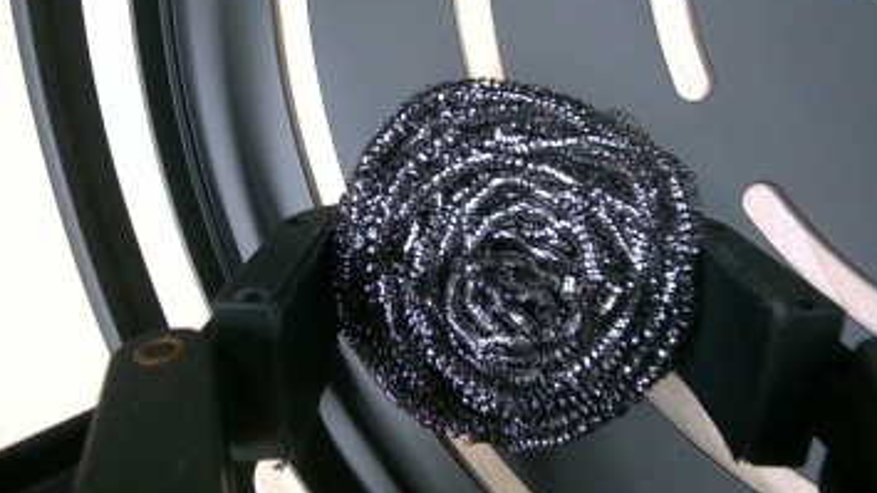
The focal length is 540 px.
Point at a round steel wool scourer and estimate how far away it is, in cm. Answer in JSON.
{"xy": [521, 209], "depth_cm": 6.5}
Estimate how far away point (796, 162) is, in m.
0.110
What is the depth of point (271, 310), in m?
0.062
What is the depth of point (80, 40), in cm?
12.6
